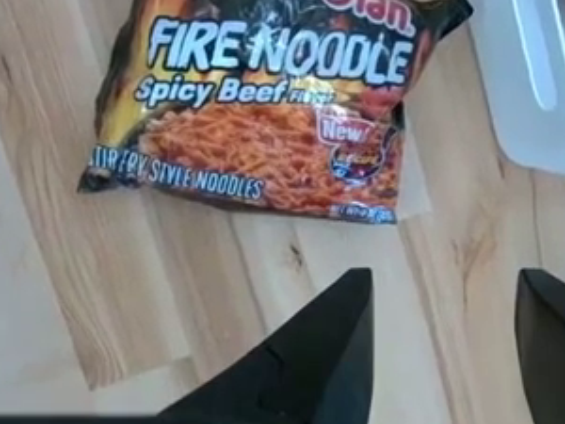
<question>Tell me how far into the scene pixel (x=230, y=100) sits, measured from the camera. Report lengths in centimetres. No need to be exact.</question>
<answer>24</answer>
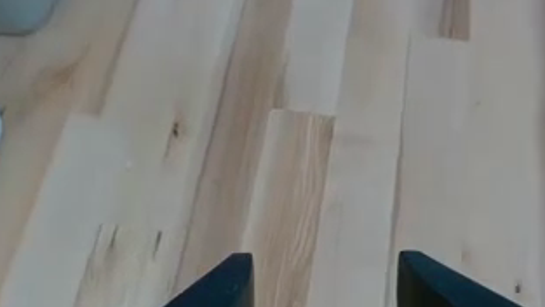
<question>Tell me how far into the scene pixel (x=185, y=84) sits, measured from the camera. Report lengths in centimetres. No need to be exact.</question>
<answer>40</answer>
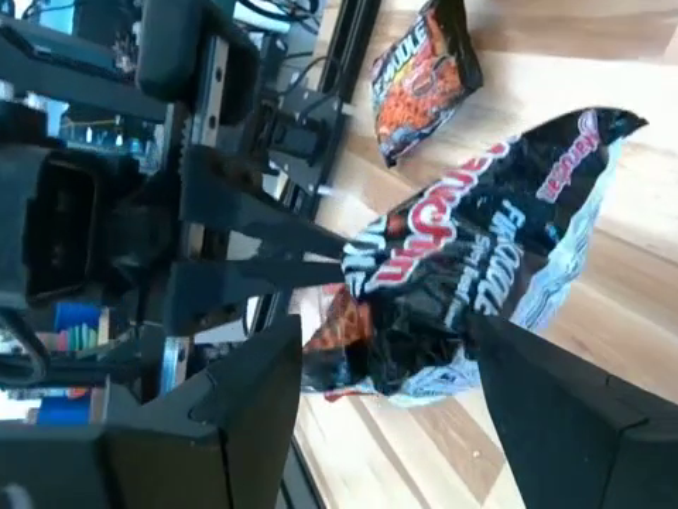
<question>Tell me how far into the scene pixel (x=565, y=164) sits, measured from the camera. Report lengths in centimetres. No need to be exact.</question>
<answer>13</answer>
